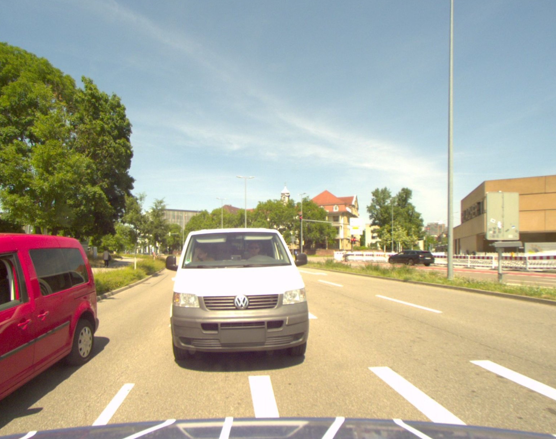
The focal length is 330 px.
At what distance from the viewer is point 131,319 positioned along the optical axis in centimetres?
761

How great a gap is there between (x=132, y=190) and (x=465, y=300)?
28.0m

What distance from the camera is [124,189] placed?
1139 inches

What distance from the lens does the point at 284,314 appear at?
164 inches

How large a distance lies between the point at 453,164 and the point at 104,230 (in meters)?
32.0

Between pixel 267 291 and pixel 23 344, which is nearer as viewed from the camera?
pixel 23 344

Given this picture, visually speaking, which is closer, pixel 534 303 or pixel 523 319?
pixel 523 319

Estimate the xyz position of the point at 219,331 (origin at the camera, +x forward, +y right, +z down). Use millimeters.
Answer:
(3628, -700, 1292)

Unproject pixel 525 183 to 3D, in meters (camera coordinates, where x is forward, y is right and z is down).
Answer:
(32.21, 20.61, -2.77)

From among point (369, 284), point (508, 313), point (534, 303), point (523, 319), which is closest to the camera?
point (523, 319)

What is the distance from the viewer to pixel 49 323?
10.9ft

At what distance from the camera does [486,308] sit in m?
9.20

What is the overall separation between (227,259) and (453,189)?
1131 cm

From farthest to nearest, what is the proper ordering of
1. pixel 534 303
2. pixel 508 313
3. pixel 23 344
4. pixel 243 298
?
pixel 534 303 → pixel 508 313 → pixel 243 298 → pixel 23 344

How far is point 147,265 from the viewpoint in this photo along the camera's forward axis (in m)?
22.4

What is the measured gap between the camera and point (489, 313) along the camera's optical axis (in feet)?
28.2

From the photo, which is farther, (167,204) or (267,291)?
(167,204)

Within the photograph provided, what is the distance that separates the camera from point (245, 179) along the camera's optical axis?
4826cm

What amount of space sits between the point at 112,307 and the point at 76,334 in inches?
233

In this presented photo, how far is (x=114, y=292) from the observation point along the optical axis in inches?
488

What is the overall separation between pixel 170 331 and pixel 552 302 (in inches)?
395

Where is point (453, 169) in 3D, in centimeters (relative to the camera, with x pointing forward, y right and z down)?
(1471, 679, -188)

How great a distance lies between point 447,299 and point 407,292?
1.67 meters
